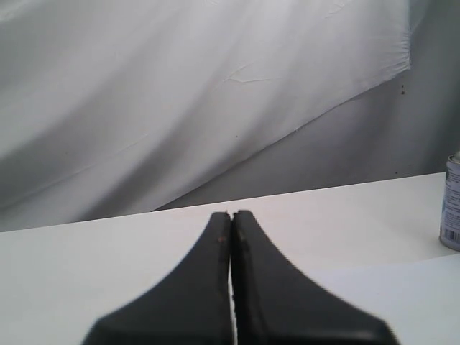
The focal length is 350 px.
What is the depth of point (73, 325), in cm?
44.0
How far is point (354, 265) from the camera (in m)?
0.500
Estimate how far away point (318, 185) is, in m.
1.076
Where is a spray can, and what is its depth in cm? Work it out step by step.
Location: (452, 203)
Endpoints: (449, 157), (449, 248)
Span in the image = 248 - 157 = 91 px
Real span ≈ 13.5 cm
Distance from the camera = focal length · real span / span in the image = 350 · 13.5 / 91 = 51.9 cm
